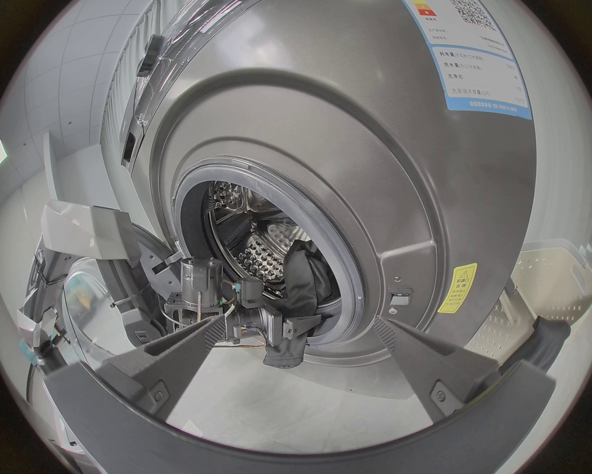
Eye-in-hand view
How far does point (x=199, y=292) lie from the point of view of this shot?
16.7 centimeters
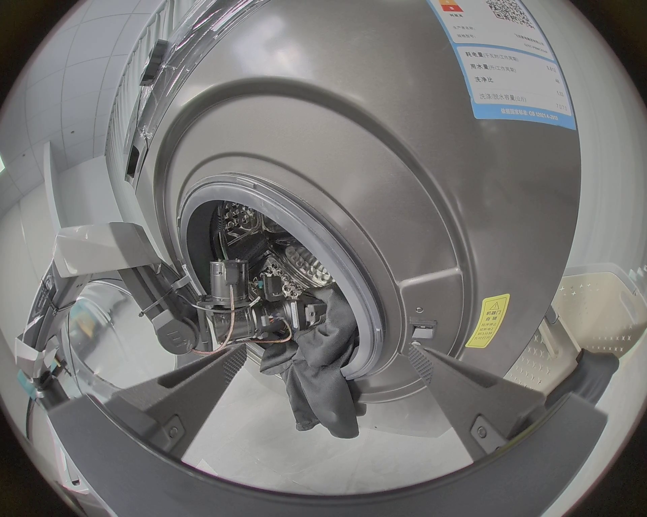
How far does point (x=184, y=277) lie from the point of view of this shot?
28.6 centimeters
